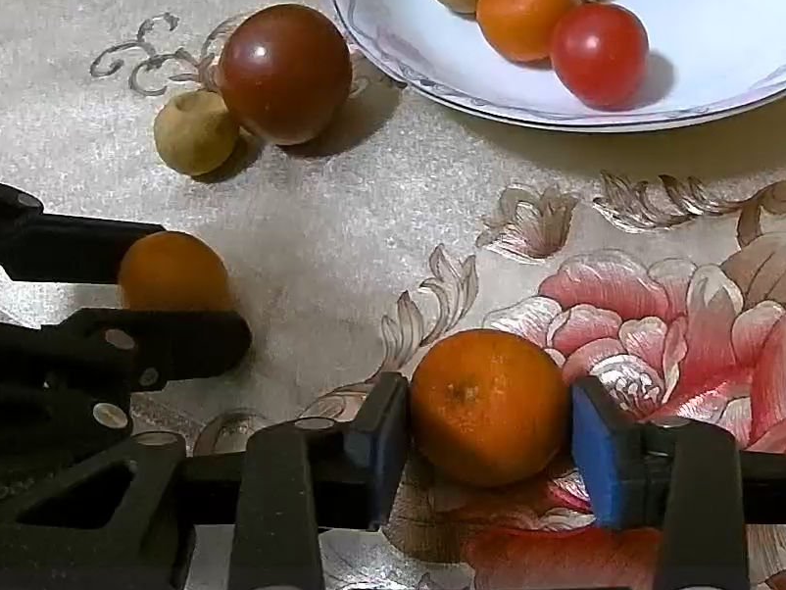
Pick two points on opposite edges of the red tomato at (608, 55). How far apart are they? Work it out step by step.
True size ~ 2.6 cm
Opposite edges: (551, 55), (647, 55)
Size in pixels = 647 - 551 = 96 px
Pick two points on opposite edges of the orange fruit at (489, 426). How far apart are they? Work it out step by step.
True size ~ 3.0 cm
Opposite edges: (489, 329), (489, 486)
Size in pixels = 486 - 329 = 157 px
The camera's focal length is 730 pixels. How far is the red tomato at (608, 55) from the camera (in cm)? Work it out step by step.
Distance from the camera = focal length * true size / size in pixels = 730 * 2.6 / 96 = 19.8 cm
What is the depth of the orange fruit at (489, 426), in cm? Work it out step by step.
Distance from the camera = focal length * true size / size in pixels = 730 * 3.0 / 157 = 13.9 cm
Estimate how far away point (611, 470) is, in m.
0.096
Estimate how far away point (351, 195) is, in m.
0.208
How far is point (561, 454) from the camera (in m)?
0.159
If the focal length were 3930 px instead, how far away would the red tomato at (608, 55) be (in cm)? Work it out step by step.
Distance from the camera = focal length * true size / size in pixels = 3930 * 2.6 / 96 = 106.4 cm
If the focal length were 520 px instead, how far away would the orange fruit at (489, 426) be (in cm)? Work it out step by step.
Distance from the camera = focal length * true size / size in pixels = 520 * 3.0 / 157 = 9.9 cm
